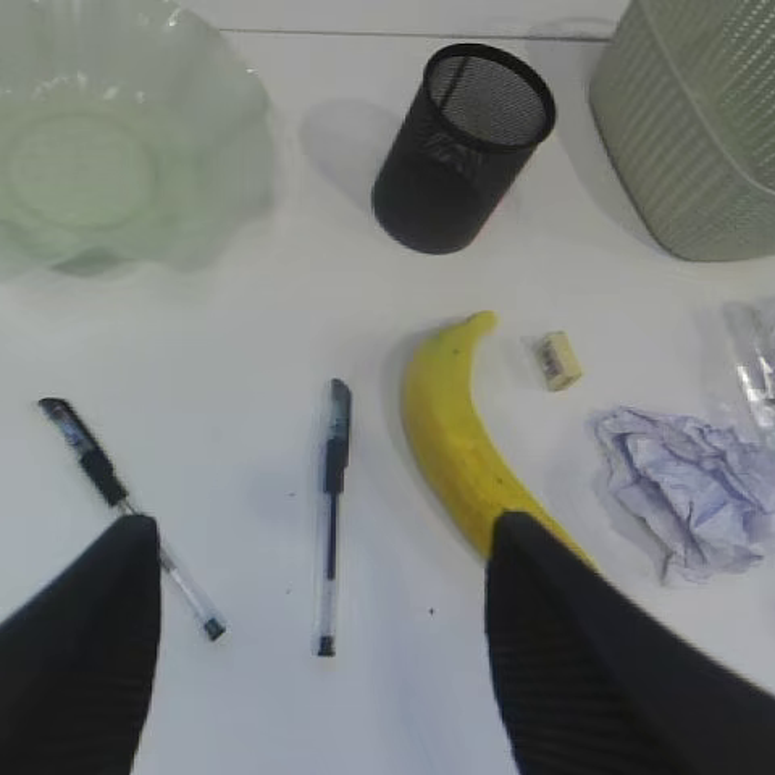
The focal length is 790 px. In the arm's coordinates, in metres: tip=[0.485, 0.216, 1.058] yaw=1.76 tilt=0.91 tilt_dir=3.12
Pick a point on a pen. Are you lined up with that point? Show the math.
Pen: at (336, 452)
Going straight down, the gripper lands at: (157, 730)
Error right in the image: about 0.083 m
Error up in the image: about 0.140 m
Image right, in the arm's axes = (cos(yaw), sin(yaw)) = (cos(1.76), sin(1.76)) = (-0.188, 0.982)
Image up, in the arm's axes = (-sin(yaw), cos(yaw)) = (-0.982, -0.188)
Move = error right * image right + error up * image up = 0.083 * (-0.188, 0.982) + 0.140 * (-0.982, -0.188) = (-0.153, 0.055) m
Target = tip + move = (0.485, 0.216) + (-0.153, 0.055) = (0.332, 0.271) m
Length of the move = sqrt((-0.153)^2 + 0.055^2) = 0.163 m
Lined up (within 0.02 m)? 0.163 >= 0.02, so no
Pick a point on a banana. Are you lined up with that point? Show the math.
Banana: at (465, 469)
Going straight down, the gripper lands at: (157, 730)
Error right in the image: about 0.144 m
Error up in the image: about 0.125 m
Image right, in the arm's axes = (cos(yaw), sin(yaw)) = (cos(1.76), sin(1.76)) = (-0.188, 0.982)
Image up, in the arm's axes = (-sin(yaw), cos(yaw)) = (-0.982, -0.188)
Move = error right * image right + error up * image up = 0.144 * (-0.188, 0.982) + 0.125 * (-0.982, -0.188) = (-0.150, 0.118) m
Target = tip + move = (0.485, 0.216) + (-0.150, 0.118) = (0.335, 0.334) m
Length of the move = sqrt((-0.150)^2 + 0.118^2) = 0.191 m
Lined up (within 0.02 m)? 0.191 >= 0.02, so no
